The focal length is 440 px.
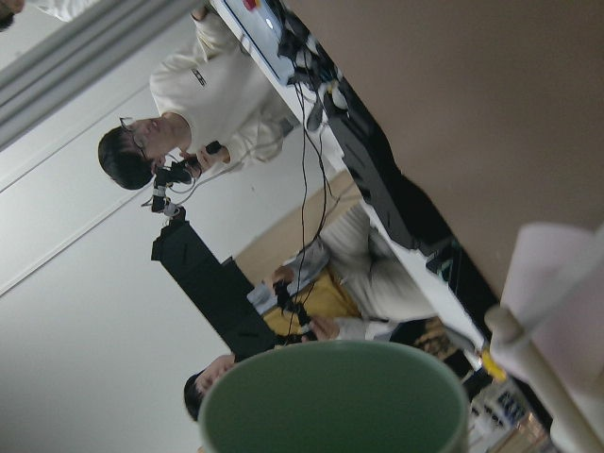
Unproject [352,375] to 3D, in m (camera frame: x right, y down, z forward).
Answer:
(0.021, 0.061, 0.185)

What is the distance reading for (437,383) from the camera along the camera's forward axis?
0.172 metres

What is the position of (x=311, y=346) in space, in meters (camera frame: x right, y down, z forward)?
(0.004, 0.050, 0.186)

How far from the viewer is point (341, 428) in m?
0.181

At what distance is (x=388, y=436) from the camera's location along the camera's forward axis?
17.6 cm

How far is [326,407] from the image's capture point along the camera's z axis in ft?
0.600

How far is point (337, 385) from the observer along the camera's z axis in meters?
0.184

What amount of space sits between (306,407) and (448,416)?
0.056 meters

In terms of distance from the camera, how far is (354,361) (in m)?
0.185

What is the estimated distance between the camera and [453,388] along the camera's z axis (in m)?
0.166

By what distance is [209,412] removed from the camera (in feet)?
0.501

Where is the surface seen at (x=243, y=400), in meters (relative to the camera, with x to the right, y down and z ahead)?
(-0.022, 0.065, 0.167)

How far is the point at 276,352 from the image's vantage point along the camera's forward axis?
7.18 inches
